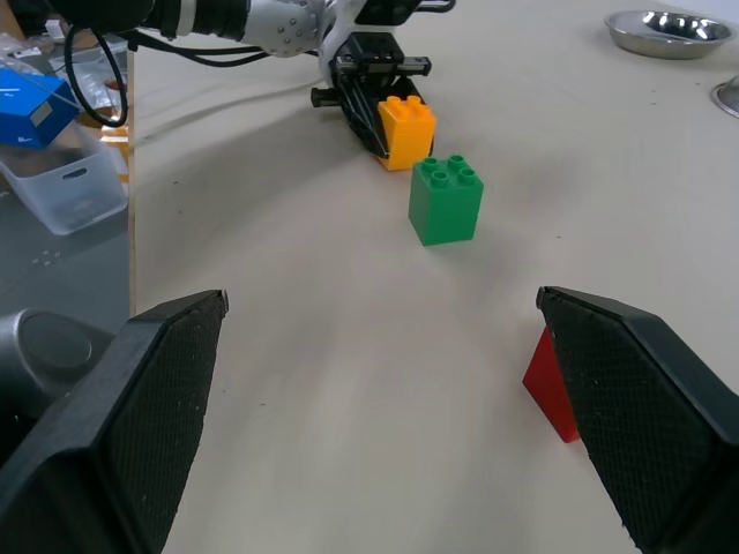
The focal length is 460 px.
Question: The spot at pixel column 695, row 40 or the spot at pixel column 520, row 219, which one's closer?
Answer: spot at pixel column 520, row 219

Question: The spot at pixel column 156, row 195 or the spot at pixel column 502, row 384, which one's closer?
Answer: spot at pixel column 502, row 384

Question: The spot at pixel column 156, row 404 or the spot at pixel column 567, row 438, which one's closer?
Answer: spot at pixel column 156, row 404

